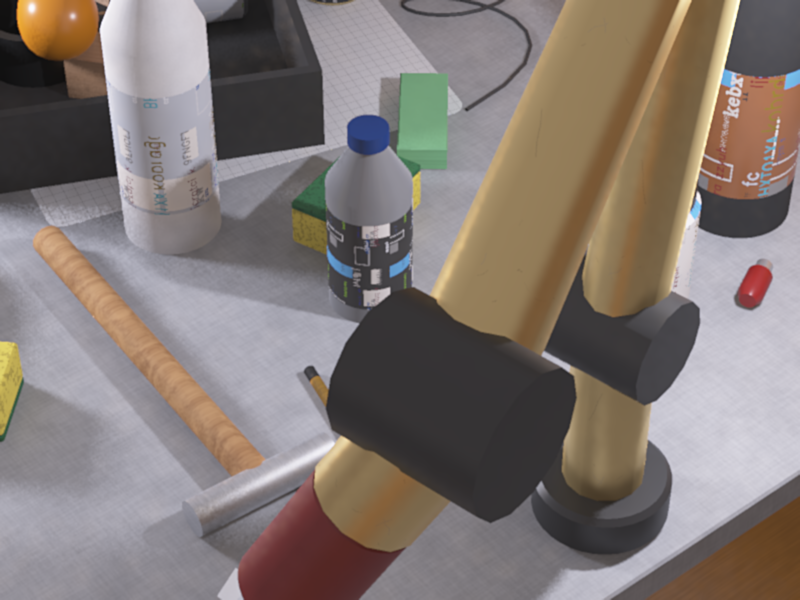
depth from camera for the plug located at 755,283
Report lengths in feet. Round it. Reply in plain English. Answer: Roughly 5 feet from the viewpoint.
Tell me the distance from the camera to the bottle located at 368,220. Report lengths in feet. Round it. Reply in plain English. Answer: About 5 feet.
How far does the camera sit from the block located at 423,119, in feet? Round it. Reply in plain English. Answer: 5 feet, roughly.
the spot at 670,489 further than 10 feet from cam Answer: no
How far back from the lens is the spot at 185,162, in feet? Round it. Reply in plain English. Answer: The camera is 5 feet from the spot at 185,162.
